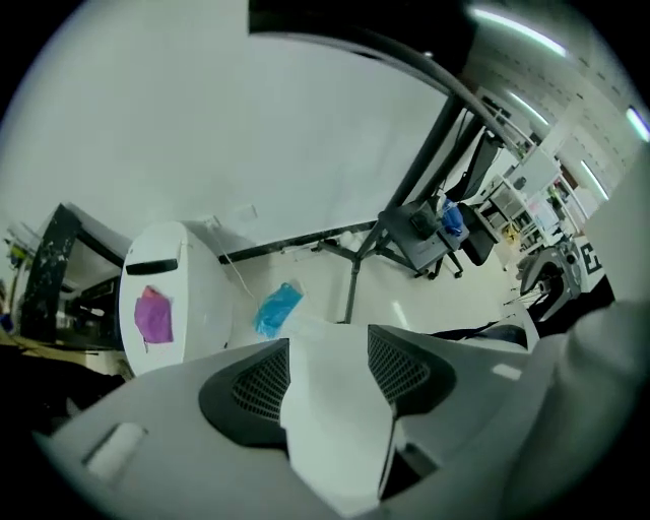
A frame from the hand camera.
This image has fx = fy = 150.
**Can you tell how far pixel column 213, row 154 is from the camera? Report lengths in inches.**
approx. 15.1 in

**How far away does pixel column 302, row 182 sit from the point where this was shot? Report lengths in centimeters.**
approx. 64.5 cm

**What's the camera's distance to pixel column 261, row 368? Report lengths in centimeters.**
approx. 7.1 cm

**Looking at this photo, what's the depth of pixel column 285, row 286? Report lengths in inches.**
approx. 33.3 in

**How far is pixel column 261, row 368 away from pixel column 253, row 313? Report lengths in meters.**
approx. 0.904 m

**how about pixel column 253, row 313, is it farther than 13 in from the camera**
yes

